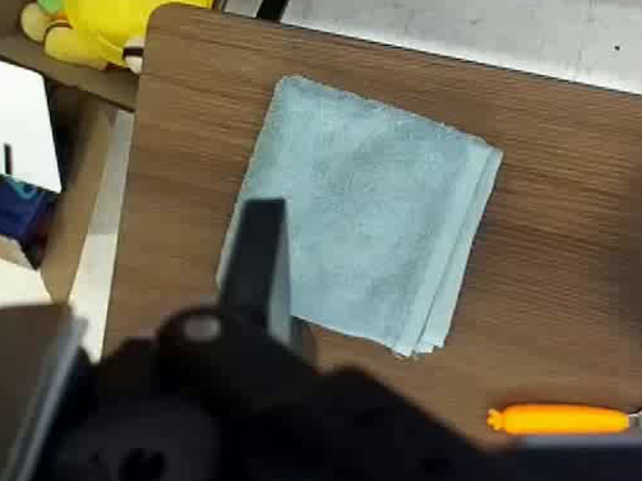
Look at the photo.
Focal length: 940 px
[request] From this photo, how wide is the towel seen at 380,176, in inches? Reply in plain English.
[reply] The towel seen at 380,176 is roughly 6.5 inches across.
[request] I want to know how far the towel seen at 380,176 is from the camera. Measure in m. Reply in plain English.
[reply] Seen from the camera, the towel seen at 380,176 lies at a depth of 0.625 meters.
